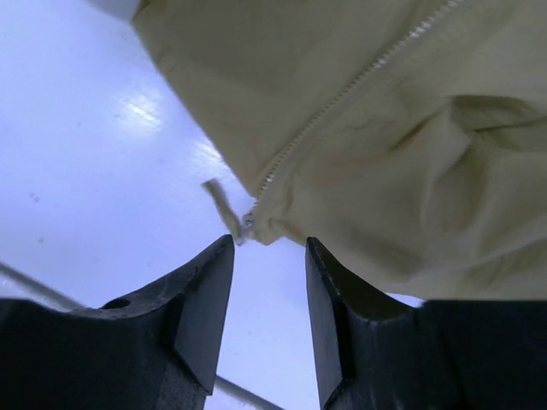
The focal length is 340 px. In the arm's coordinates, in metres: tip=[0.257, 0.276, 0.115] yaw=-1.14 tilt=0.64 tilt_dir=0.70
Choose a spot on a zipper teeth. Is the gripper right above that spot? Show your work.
Zipper teeth: at (274, 168)
Spot straight below the gripper: (298, 199)
Offset right in the image ≈ -0.016 m
Offset up in the image ≈ 0.021 m
Image right, in the arm's axes = (cos(yaw), sin(yaw)) = (cos(-1.14), sin(-1.14)) = (0.418, -0.909)
Image up, in the arm's axes = (-sin(yaw), cos(yaw)) = (0.909, 0.418)
Move = offset right × image right + offset up × image up = -0.016 × (0.418, -0.909) + 0.021 × (0.909, 0.418) = (0.012, 0.023) m
Target = tip + move = (0.257, 0.276) + (0.012, 0.023) = (0.269, 0.299) m
Distance to move = √(0.012² + 0.023²) = 0.026 m
Lined up (within 0.02 m)? 0.026 ≥ 0.02, so no
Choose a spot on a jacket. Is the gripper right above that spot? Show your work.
Jacket: at (380, 124)
Spot straight below the gripper: (298, 199)
Offset right in the image ≈ 0.050 m
Offset up in the image ≈ 0.050 m
Image right, in the arm's axes = (cos(yaw), sin(yaw)) = (cos(-1.14), sin(-1.14)) = (0.418, -0.909)
Image up, in the arm's axes = (-sin(yaw), cos(yaw)) = (0.909, 0.418)
Move = offset right × image right + offset up × image up = 0.050 × (0.418, -0.909) + 0.050 × (0.909, 0.418) = (0.066, -0.025) m
Target = tip + move = (0.257, 0.276) + (0.066, -0.025) = (0.323, 0.251) m
Distance to move = √(0.066² + (-0.025)²) = 0.071 m
Lined up (within 0.02 m)? 0.071 ≥ 0.02, so no
